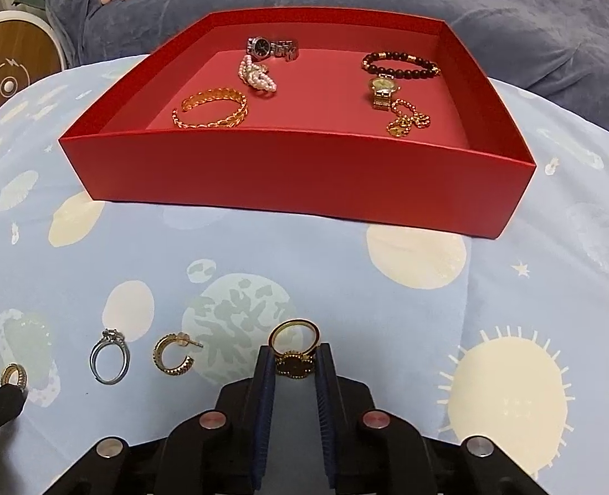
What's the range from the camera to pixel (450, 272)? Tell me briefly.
I'd estimate 148 mm.

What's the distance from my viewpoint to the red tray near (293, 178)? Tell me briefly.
It's about 152 mm away.

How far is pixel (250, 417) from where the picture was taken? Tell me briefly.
The camera is 76 mm from pixel (250, 417).

